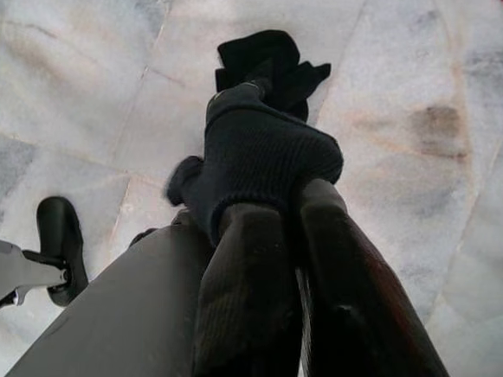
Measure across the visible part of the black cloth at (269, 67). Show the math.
Physical size ≈ 18.1 cm
Edges: (218, 50), (318, 84)
Size in pixels = √((318 − 218)² + (84 − 50)²) = 106 px
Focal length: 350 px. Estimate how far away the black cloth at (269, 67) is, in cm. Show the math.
Distance = focal length × physical size ÷ size in pixels = 350 × 18.1 ÷ 106 = 59.8 cm
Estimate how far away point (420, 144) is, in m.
0.613
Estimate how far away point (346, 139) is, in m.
0.610
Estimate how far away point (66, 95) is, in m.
0.609
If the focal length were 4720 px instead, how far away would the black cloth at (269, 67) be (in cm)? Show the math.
Distance = focal length × physical size ÷ size in pixels = 4720 × 18.1 ÷ 106 = 806.0 cm
